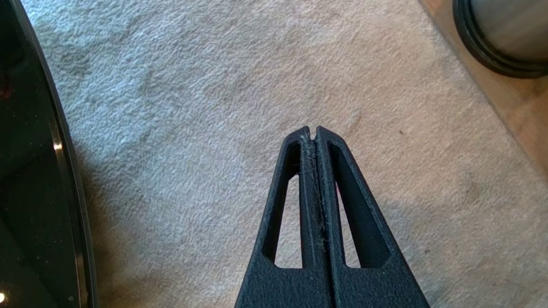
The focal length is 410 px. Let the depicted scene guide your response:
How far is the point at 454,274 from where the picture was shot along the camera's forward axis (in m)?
0.629

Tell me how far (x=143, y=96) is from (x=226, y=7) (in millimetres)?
191

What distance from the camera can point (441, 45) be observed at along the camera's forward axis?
0.654 meters

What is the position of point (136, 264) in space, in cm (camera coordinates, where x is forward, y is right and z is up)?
(62.7, -21.0, -16.9)

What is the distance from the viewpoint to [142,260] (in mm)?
627

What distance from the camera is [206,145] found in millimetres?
640

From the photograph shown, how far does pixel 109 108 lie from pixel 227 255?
290mm

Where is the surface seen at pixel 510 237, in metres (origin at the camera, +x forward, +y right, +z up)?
(0.633, 0.366, -0.130)

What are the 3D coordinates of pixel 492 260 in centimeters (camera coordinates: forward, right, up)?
(63.0, 33.7, -16.5)

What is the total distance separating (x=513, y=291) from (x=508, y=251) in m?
0.061

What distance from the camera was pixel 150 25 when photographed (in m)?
0.654

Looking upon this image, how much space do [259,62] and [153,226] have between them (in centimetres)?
30.1

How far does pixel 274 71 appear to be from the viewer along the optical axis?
0.649 meters

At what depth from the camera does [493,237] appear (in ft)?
2.076

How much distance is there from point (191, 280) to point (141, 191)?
156 millimetres

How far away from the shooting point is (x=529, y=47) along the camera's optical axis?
58.4cm

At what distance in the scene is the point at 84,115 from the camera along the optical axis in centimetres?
64.3

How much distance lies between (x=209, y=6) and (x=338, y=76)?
23.1 centimetres
